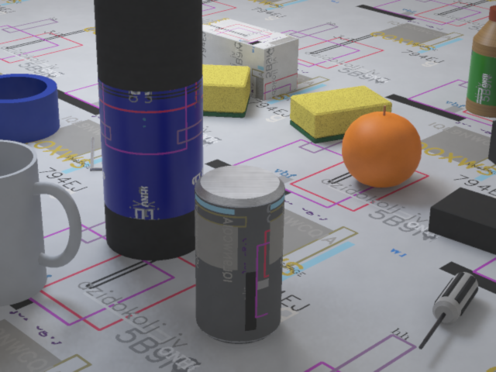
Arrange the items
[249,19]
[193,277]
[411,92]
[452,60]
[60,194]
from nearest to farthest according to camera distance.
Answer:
[60,194] → [193,277] → [411,92] → [452,60] → [249,19]

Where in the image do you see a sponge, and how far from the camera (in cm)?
(333, 111), 111.1 cm

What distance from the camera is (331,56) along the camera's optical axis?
1.403 m

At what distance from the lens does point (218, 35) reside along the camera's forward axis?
125.8 cm

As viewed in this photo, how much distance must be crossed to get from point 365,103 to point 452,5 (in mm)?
593

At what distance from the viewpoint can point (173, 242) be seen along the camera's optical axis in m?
0.874

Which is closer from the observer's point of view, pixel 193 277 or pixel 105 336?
pixel 105 336

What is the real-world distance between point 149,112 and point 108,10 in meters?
0.088

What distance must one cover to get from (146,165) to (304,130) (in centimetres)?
33.7

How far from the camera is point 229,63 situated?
4.132 feet

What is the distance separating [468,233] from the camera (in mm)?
904

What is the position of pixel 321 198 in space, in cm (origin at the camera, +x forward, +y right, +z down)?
(99.3, 7.2, 1.3)

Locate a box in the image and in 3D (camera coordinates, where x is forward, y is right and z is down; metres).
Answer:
(254, 53), at (1.223, 0.008, -0.160)

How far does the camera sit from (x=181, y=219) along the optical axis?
0.869 metres

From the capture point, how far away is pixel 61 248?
35.20 inches

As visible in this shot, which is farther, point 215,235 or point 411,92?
point 411,92

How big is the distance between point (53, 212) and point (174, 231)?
15.0 centimetres

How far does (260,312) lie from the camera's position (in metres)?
0.752

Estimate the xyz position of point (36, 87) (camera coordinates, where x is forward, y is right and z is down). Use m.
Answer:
(1.162, -0.243, -0.113)
